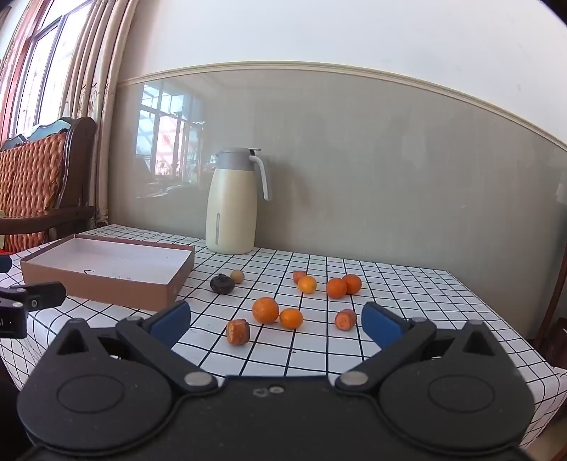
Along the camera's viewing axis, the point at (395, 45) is 62.4 cm out.
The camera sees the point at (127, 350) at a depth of 7.1 cm.
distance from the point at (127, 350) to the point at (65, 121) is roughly 116.8 cm
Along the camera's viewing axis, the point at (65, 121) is 73.2 cm out.
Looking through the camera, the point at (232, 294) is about 46.6 cm away.
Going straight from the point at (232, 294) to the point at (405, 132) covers 65.2 cm.
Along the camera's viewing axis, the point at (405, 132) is 67.0 cm out.
